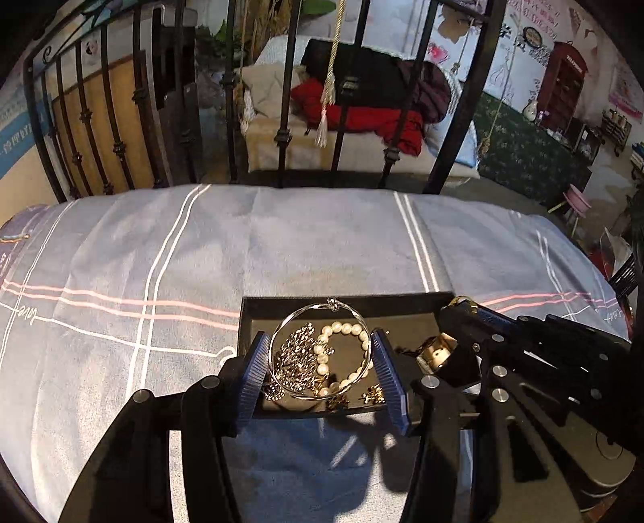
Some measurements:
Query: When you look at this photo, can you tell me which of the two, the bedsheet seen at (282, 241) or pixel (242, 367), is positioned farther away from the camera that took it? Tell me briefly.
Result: The bedsheet seen at (282, 241), by depth.
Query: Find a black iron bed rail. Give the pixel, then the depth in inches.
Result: (282, 133), 16.8 inches
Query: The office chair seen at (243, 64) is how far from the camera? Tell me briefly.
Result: I can't find the office chair in this picture.
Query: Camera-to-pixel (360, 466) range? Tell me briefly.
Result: The camera is 5.8 inches from pixel (360, 466).
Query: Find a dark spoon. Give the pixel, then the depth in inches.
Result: I can't answer that: there isn't a dark spoon in the photo.
